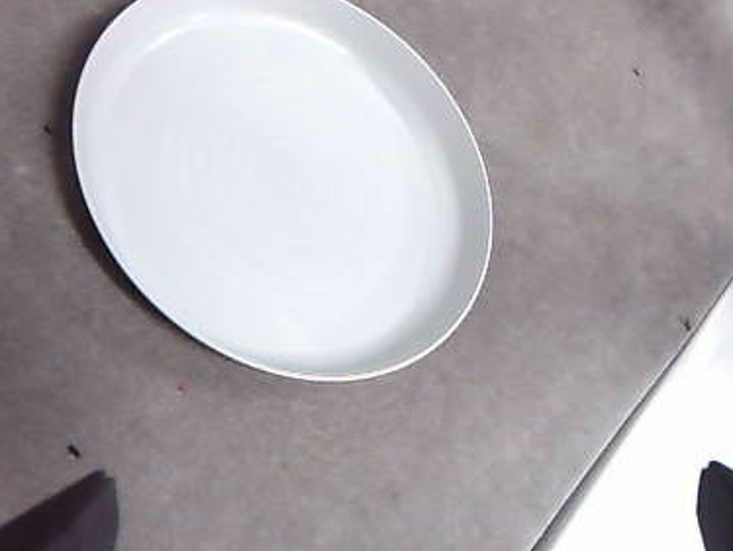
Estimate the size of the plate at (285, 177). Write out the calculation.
Real span: about 18.7 cm
Edges: (121, 14), (445, 338)
Span in the image = sqrt((445 - 121)^2 + (338 - 14)^2) = 458 px
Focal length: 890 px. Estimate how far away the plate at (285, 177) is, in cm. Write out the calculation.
Depth = focal length * real span / span in the image = 890 * 18.7 / 458 = 36.3 cm
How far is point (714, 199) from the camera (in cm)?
53.7
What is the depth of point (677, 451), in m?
0.447
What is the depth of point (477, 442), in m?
0.389
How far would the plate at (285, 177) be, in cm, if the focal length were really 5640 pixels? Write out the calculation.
Depth = focal length * real span / span in the image = 5640 * 18.7 / 458 = 230.3 cm
